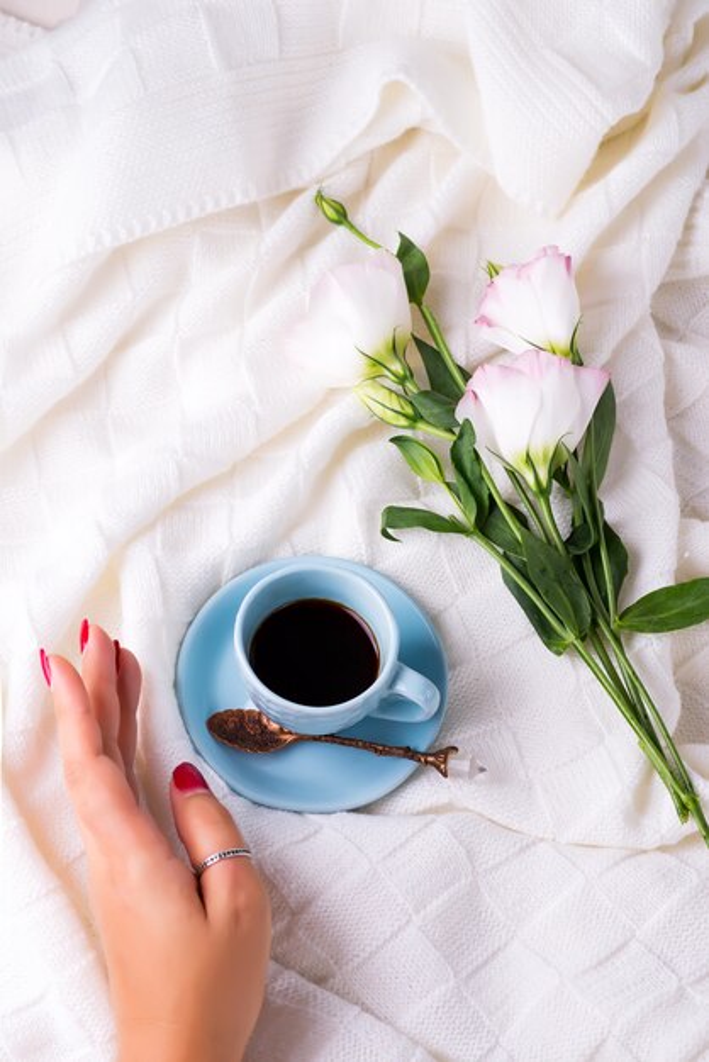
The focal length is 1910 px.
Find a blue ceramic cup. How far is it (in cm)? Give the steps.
Position in the image: (379, 620)
Opposite edges: (253, 587), (421, 721)
Apparent span = sqrt((421 - 253)**2 + (721 - 587)**2) = 215 px
True span ~ 11.2 cm
Depth = focal length * true span / apparent span = 1910 * 11.2 / 215 = 99.5 cm
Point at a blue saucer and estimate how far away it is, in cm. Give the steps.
Position in the image: (307, 759)
Opposite edges: (178, 674), (429, 745)
Apparent span = sqrt((429 - 178)**2 + (745 - 674)**2) = 261 px
True span ~ 13.9 cm
Depth = focal length * true span / apparent span = 1910 * 13.9 / 261 = 101.7 cm
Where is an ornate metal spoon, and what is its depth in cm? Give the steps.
Position in the image: (280, 737)
Opposite edges: (207, 723), (446, 759)
Apparent span = sqrt((446 - 207)**2 + (759 - 723)**2) = 242 px
True span ~ 12.7 cm
Depth = focal length * true span / apparent span = 1910 * 12.7 / 242 = 100.2 cm
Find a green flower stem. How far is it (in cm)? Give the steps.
Position in the image: (630, 693)
Opposite edges: (538, 496), (708, 835)
Apparent span = sqrt((708 - 538)**2 + (835 - 496)**2) = 379 px
True span ~ 20.1 cm
Depth = focal length * true span / apparent span = 1910 * 20.1 / 379 = 101.3 cm
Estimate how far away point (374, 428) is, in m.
1.094
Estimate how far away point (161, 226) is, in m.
1.071
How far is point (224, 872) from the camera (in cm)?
94.0
